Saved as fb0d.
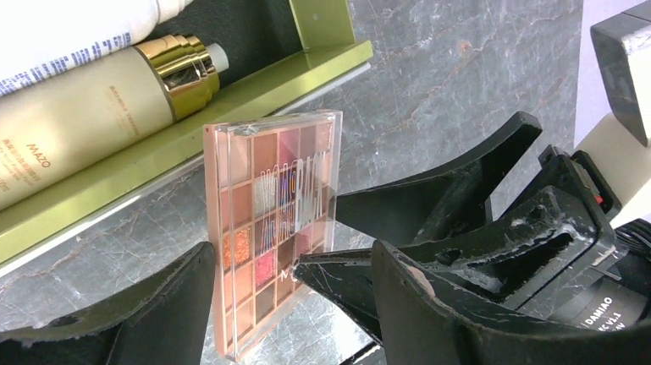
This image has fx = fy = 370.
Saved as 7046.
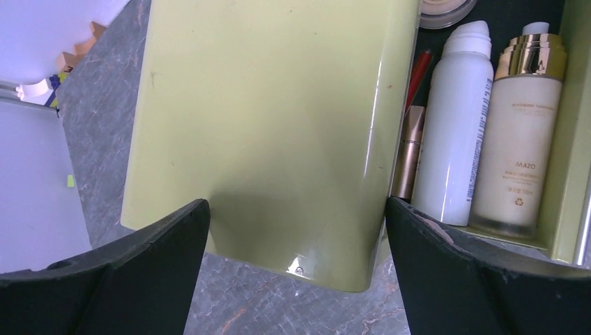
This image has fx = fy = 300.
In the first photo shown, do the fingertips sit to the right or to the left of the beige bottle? right
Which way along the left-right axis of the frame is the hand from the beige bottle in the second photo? left
